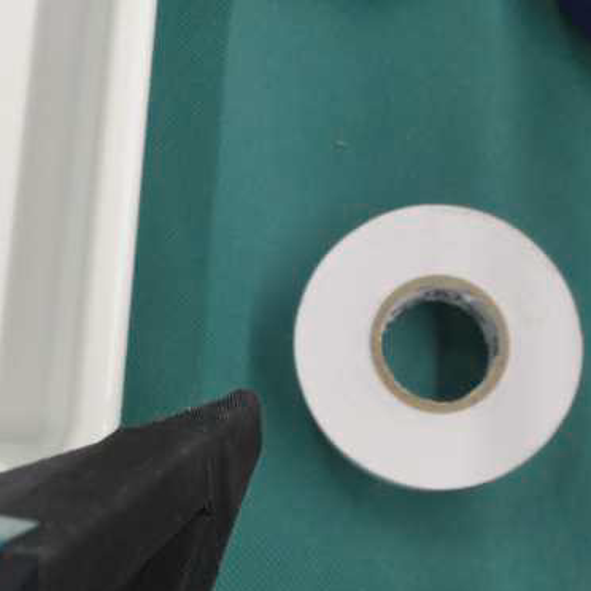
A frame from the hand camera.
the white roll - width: 7.6 cm.
